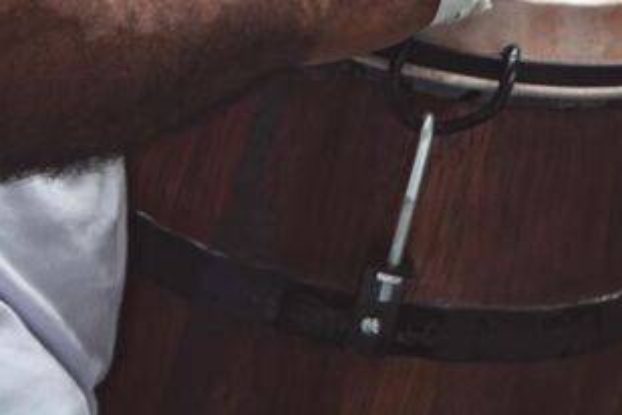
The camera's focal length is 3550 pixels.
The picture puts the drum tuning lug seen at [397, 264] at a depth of 1.9 m.
